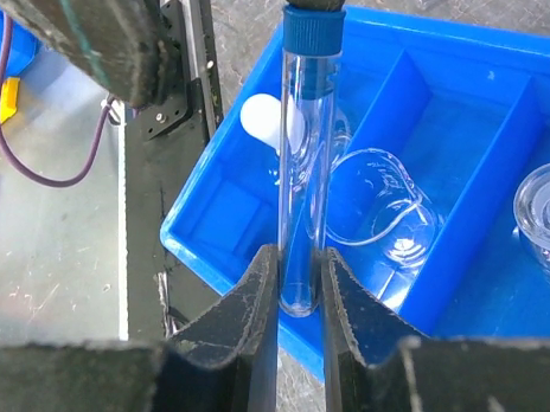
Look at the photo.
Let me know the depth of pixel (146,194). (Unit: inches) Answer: roughly 19.4 in
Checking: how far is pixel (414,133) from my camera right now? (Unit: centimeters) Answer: roughly 32.6 cm
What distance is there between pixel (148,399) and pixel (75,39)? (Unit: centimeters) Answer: roughly 5.4 cm
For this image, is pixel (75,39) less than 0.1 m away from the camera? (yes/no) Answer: yes
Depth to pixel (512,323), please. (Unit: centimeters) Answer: roughly 25.1 cm
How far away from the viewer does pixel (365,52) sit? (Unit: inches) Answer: roughly 12.7 in
